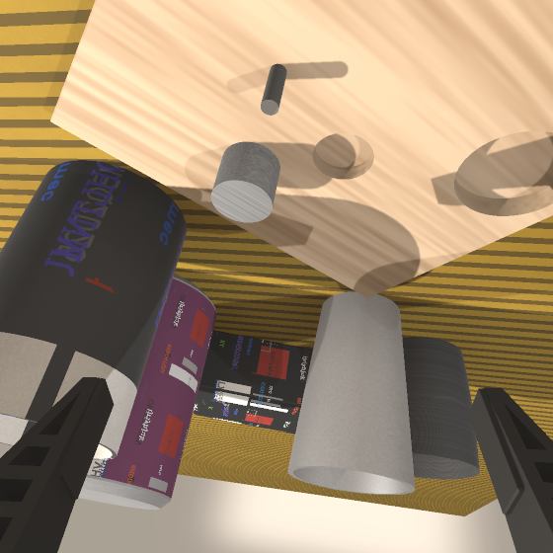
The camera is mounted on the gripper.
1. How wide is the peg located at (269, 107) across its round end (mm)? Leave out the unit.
5
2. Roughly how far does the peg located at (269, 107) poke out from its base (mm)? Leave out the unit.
15
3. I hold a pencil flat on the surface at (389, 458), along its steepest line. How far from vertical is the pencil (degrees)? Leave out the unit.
5
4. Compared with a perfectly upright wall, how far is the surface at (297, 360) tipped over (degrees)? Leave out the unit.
0
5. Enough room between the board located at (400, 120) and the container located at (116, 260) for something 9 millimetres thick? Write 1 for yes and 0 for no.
1
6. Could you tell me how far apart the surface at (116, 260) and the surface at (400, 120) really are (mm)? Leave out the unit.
108
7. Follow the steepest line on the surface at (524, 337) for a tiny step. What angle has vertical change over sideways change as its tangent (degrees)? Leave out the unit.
0
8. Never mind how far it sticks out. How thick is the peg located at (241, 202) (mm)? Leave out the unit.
20
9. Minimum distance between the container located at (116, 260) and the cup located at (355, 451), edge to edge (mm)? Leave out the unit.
75
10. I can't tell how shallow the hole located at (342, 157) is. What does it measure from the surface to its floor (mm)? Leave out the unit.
6
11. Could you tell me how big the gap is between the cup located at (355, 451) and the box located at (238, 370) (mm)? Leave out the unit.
37
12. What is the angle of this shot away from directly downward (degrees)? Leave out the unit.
58
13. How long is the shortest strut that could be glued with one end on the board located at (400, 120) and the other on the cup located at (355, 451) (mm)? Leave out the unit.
11
